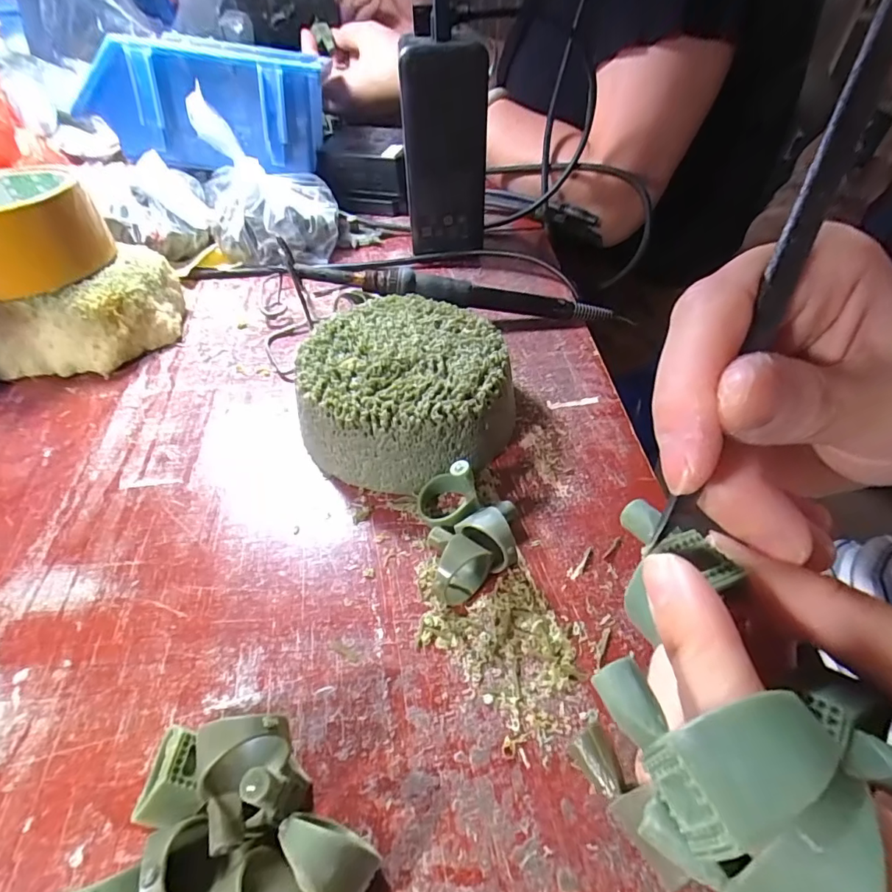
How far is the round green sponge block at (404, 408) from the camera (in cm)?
24.4
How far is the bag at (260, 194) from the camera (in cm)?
36.6
